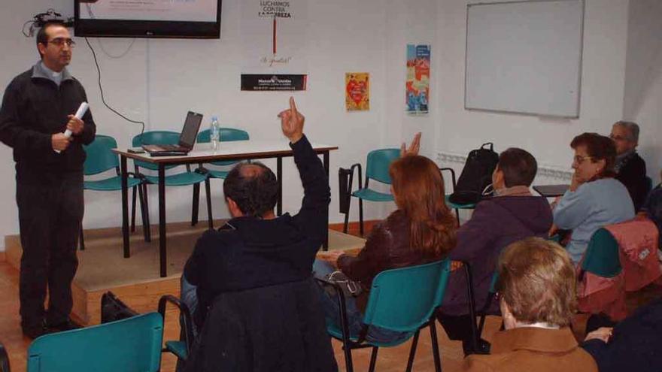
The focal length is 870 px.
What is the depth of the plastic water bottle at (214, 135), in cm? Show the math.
Endpoints: (214, 116), (215, 150)
Real size ≈ 23.5 cm
Apparent size = √((215 - 214)² + (150 - 116)²) = 34 px
Distance = focal length × real size / apparent size = 870 × 23.5 / 34 = 601.3 cm
